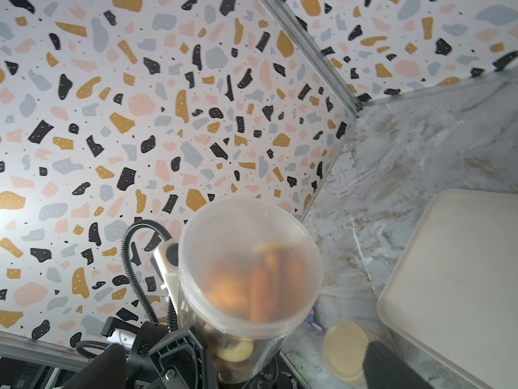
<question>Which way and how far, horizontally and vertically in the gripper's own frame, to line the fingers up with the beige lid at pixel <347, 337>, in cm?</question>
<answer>15cm right, 24cm down.</answer>
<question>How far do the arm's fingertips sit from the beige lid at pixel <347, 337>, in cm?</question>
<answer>About 35cm.</answer>
